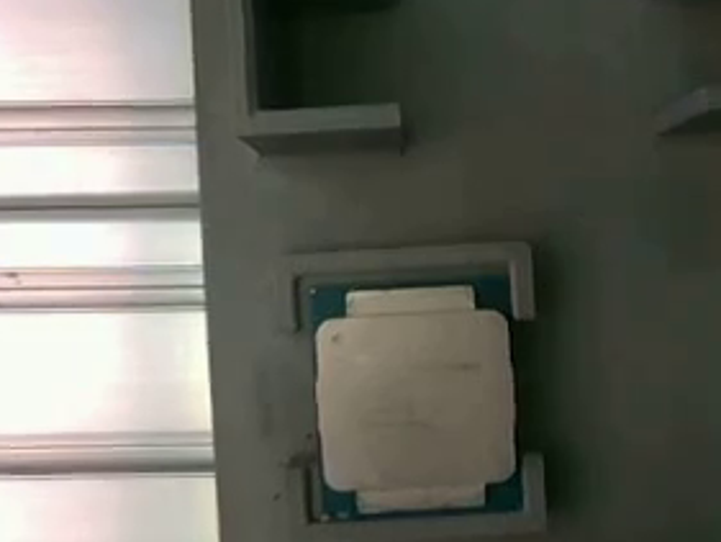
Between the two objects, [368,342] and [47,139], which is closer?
[368,342]

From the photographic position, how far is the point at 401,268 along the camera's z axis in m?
0.227

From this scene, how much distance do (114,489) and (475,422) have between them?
9.0 centimetres

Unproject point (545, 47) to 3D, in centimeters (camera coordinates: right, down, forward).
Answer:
(4.3, -5.2, 23.5)

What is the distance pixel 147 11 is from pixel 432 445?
0.122m

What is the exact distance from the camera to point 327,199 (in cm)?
23.7

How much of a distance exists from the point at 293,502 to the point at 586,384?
0.072 meters

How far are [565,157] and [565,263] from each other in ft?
0.081

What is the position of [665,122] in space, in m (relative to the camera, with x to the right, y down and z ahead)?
(0.070, -0.034, 0.227)

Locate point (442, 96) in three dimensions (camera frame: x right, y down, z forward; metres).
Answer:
(0.019, -0.041, 0.236)

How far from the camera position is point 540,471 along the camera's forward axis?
227 mm

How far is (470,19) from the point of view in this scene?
235mm

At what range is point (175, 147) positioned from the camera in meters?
0.245

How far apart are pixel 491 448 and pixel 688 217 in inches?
2.81

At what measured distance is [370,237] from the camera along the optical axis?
23.7cm

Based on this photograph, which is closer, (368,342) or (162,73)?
(368,342)

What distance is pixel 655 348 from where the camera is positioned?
236 millimetres

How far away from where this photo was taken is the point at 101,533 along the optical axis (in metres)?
0.249

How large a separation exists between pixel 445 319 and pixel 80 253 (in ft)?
0.296

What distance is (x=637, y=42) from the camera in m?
0.234
